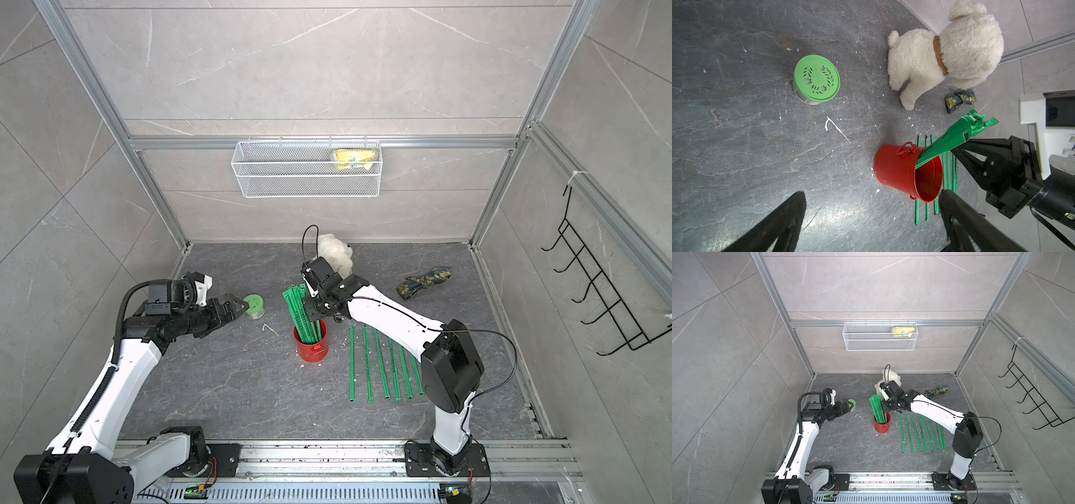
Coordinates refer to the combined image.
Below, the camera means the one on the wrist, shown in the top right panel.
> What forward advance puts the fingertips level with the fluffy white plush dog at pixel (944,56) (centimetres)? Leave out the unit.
25.3
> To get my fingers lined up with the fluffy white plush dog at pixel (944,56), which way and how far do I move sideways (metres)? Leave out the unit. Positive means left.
-0.148
